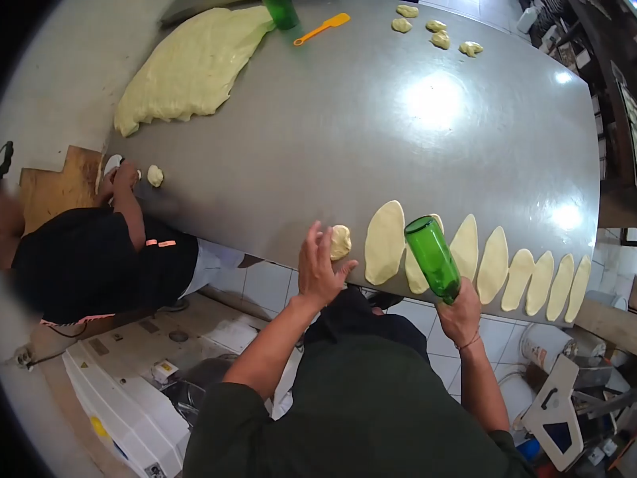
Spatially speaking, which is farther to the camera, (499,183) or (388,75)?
(388,75)

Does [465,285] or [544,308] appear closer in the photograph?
[465,285]

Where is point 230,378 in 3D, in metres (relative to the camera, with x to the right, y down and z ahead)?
(-0.157, 0.232, 0.347)

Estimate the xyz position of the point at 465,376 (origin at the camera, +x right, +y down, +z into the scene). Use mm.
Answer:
(260, 255, 334)

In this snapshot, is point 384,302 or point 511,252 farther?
point 384,302

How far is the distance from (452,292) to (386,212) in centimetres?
21.6

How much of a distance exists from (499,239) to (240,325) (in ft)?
4.509

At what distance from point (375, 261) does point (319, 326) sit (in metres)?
0.224

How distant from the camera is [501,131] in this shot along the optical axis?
44.0 centimetres

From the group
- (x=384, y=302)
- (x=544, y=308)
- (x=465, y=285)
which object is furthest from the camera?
(x=384, y=302)

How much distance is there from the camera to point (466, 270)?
47.1 cm

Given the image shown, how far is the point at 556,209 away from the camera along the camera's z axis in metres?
0.403

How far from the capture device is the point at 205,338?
114.0cm

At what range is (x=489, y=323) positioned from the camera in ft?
4.008

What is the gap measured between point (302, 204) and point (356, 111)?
259mm

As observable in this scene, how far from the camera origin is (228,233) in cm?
62.8

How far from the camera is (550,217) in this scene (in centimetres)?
40.9

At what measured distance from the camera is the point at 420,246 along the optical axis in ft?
1.227

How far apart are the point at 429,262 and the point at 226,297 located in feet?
4.866

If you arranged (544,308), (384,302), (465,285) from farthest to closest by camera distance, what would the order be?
(384,302) → (544,308) → (465,285)

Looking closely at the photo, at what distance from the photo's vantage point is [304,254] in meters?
0.483

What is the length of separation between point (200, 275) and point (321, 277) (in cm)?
53.7

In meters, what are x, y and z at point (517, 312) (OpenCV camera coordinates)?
(0.488, 0.185, 0.439)
